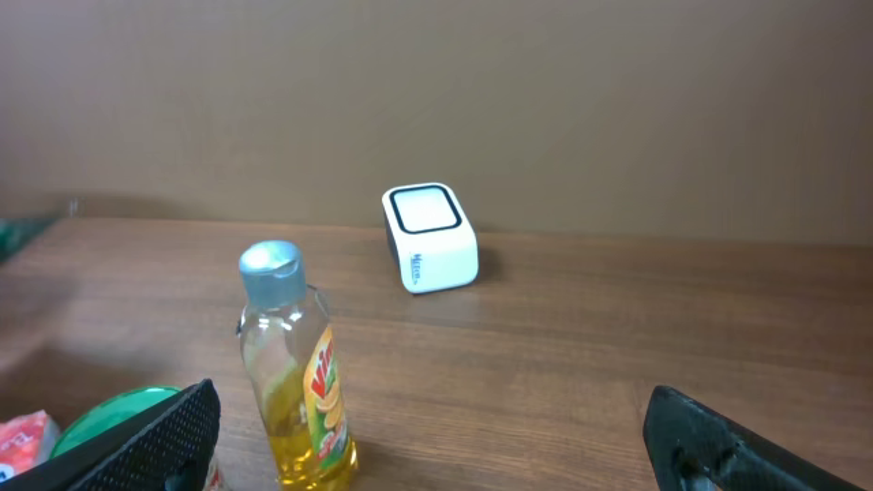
Query: If the bottle located at (x=287, y=334) and the white barcode scanner located at (x=431, y=236) were accidentally swapped, on which side of the white barcode scanner located at (x=431, y=236) would the bottle located at (x=287, y=334) then be, right or left?
Result: right
Query: If the bottle located at (x=287, y=334) and the white barcode scanner located at (x=431, y=236) exchange spots in this image, where does the bottle located at (x=287, y=334) sit relative to the white barcode scanner located at (x=431, y=236), left or right?
Result: right
Query: When painting this scene from back to front, would the bottle located at (x=287, y=334) be painted before the white barcode scanner located at (x=431, y=236)?
Result: no
